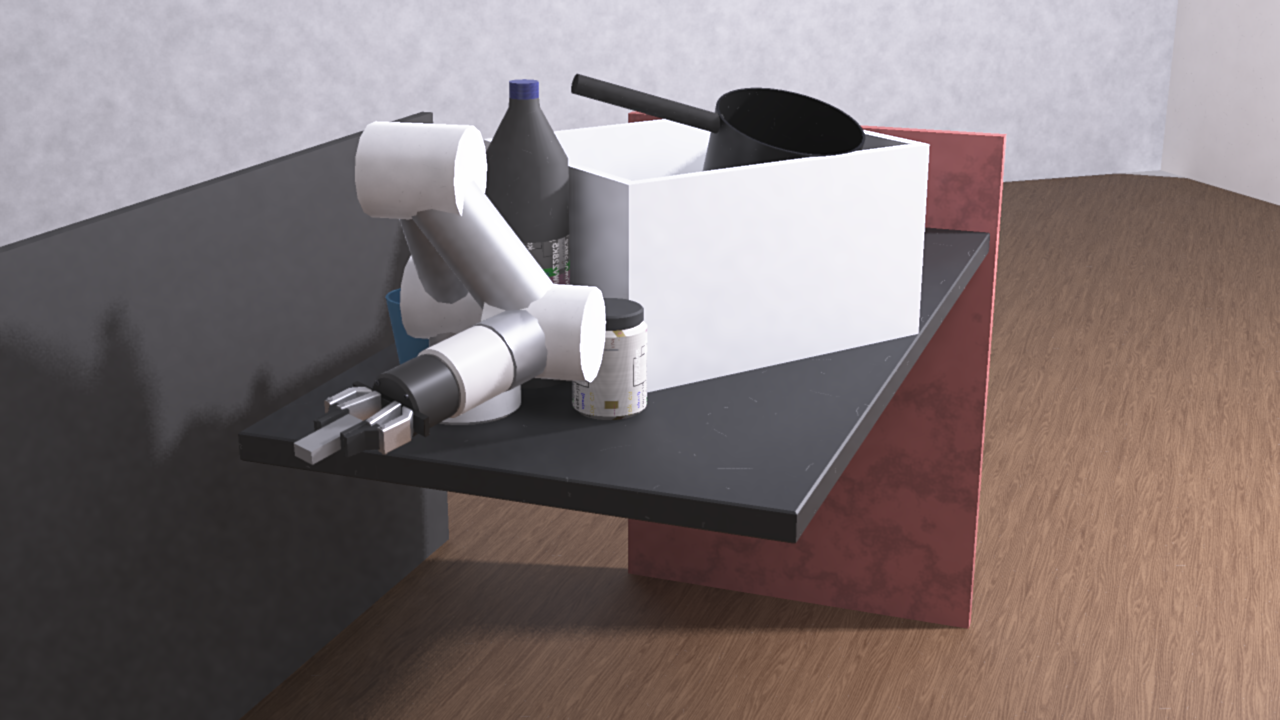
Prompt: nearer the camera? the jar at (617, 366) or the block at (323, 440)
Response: Measured from the camera, the closer of the jar at (617, 366) and the block at (323, 440) is the block.

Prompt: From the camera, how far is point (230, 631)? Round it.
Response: The photo places point (230, 631) at a depth of 2.2 m.

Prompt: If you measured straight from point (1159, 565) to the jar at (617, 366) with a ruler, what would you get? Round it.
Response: The 3D distance between point (1159, 565) and the jar at (617, 366) comes to 1.5 m.

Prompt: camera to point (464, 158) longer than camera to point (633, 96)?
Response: No.

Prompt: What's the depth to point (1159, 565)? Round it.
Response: Point (1159, 565) has a depth from the camera of 2.7 m.

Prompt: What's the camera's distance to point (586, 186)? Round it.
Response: By my estimate, point (586, 186) is 1.6 m from the camera.

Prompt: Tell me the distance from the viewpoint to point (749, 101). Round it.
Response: The depth at point (749, 101) is 1.8 m.

